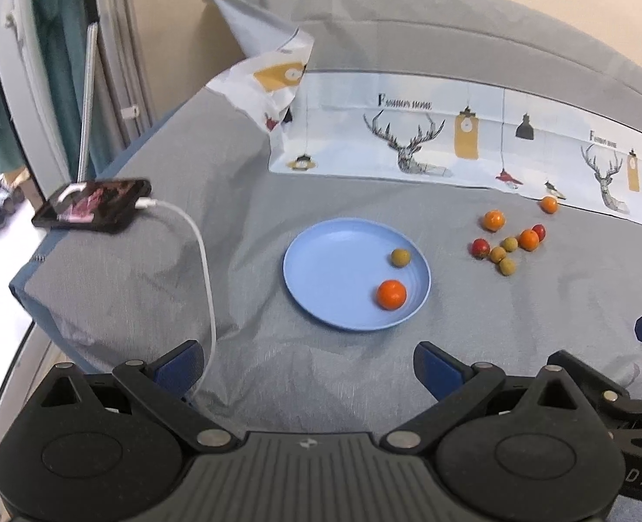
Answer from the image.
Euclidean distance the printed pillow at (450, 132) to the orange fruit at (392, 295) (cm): 49.6
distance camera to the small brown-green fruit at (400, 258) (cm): 43.7
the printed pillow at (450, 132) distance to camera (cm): 67.2
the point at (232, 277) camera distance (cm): 41.6
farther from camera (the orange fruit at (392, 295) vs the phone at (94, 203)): orange fruit
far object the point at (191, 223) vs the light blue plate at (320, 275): light blue plate at (320, 275)
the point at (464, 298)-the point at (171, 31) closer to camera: point at (464, 298)
